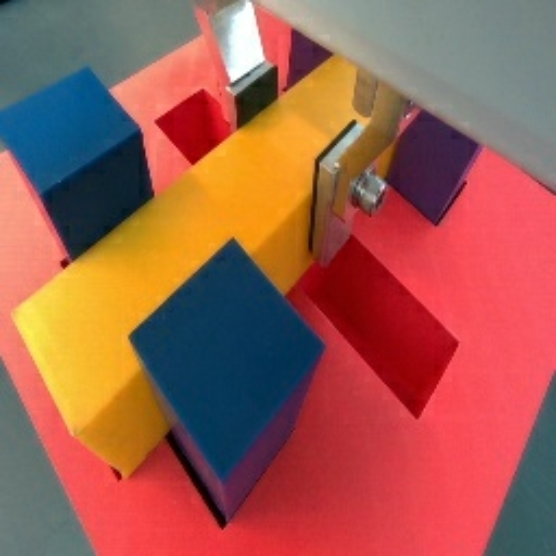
Operator: I'm wondering how far the point at [400, 468] is from the point at [105, 376]. (in m) No need to be exact. Return JSON.
Robot: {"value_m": 0.10}
Operator: The point at [400, 468] and the point at [224, 272]: which one is nearer to the camera? Return JSON.
Robot: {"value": "point at [224, 272]"}
Operator: Estimate the camera's range to the point at [528, 346]. (in m) No need to be exact. Return JSON.
Robot: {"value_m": 0.14}
Operator: quick q: the point at [261, 211] farther from cam than the point at [105, 376]? Return JSON.
Robot: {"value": true}
Operator: The point at [537, 218] — depth, in m? No need to be exact. Return JSON.
Robot: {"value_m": 0.17}
Operator: how far away is the point at [339, 300] from the camera in this shot
(in m) No need to be exact. Return JSON.
Robot: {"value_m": 0.19}
